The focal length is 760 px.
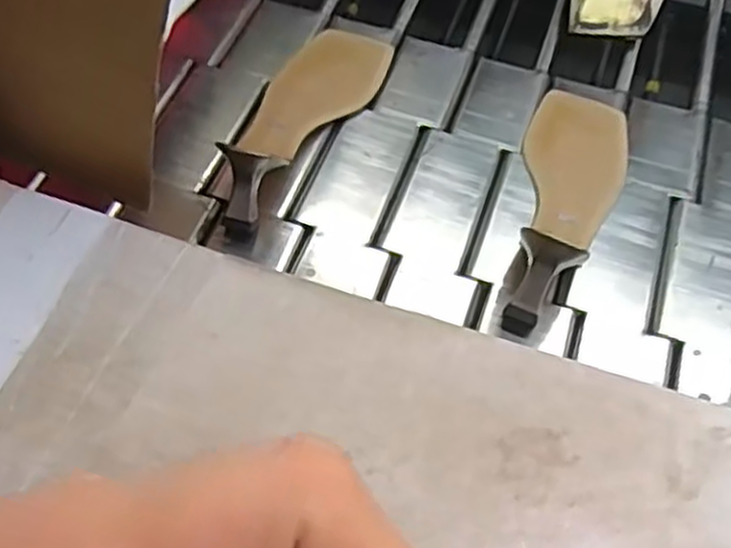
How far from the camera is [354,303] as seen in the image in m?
0.44

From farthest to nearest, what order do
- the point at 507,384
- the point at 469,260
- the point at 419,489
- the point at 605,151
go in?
the point at 605,151 > the point at 469,260 > the point at 507,384 > the point at 419,489

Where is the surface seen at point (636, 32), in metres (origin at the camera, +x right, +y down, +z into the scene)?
(0.224, -0.200, 0.676)

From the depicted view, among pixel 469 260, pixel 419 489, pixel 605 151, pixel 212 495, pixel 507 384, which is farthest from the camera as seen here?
pixel 605 151

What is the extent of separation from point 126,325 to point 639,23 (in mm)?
500

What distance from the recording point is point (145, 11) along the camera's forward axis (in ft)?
1.28

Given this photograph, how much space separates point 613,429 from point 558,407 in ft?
0.10

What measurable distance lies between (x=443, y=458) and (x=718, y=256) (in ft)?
0.93

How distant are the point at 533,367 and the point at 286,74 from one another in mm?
312

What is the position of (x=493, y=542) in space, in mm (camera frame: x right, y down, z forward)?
(62, 131, 366)

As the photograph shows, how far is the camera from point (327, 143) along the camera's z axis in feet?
1.92

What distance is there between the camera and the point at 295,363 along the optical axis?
40.7 cm

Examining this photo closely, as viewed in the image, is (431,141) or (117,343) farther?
(431,141)

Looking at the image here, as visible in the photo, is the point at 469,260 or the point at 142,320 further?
the point at 469,260

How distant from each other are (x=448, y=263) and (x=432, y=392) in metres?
0.14

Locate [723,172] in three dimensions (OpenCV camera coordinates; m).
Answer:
(0.268, -0.074, 0.604)

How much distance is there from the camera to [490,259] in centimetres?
53.7

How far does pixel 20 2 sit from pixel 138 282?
157 mm

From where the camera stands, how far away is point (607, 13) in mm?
672

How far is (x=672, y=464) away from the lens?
1.310ft

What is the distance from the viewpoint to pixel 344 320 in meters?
0.43

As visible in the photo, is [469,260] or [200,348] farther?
[469,260]

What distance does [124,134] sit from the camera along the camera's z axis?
44.0cm
